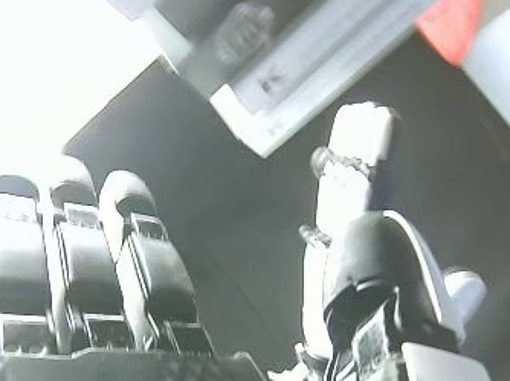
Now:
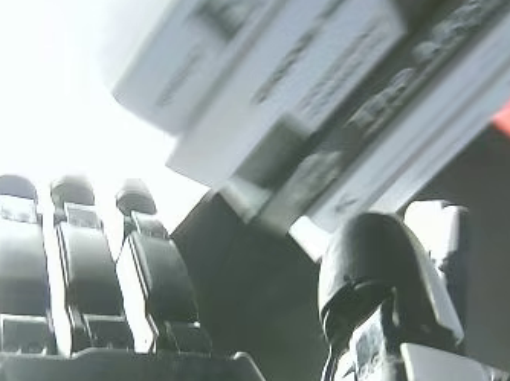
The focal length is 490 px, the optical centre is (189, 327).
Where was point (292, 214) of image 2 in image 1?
[216, 79]
